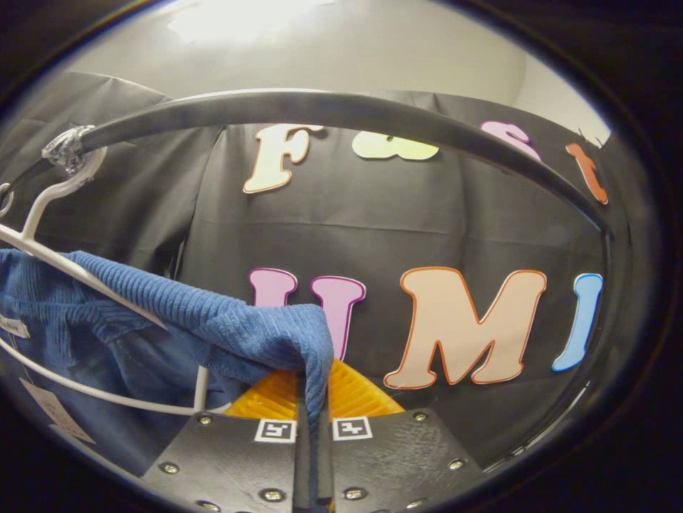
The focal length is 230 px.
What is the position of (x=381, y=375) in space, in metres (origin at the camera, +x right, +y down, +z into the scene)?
(0.095, 0.285, 0.419)

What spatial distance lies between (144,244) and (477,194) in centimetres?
91.9

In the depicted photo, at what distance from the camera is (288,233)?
0.55m

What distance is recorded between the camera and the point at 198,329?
99 millimetres

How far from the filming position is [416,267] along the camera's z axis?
445mm

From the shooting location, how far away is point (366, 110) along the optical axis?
65 millimetres

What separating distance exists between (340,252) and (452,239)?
0.25m

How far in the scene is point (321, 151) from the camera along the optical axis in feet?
1.94

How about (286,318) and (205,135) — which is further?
(205,135)

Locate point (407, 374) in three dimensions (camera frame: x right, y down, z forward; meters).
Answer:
(0.149, 0.279, 0.407)

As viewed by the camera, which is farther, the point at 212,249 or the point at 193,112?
the point at 212,249

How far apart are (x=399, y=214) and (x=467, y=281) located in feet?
0.72

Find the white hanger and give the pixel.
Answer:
(67, 267)

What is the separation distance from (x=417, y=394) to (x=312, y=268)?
1.348 ft

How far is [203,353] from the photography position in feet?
0.34

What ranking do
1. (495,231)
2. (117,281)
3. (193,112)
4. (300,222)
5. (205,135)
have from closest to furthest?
(193,112) → (117,281) → (495,231) → (300,222) → (205,135)

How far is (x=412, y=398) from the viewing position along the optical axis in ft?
1.29

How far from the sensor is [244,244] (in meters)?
0.58
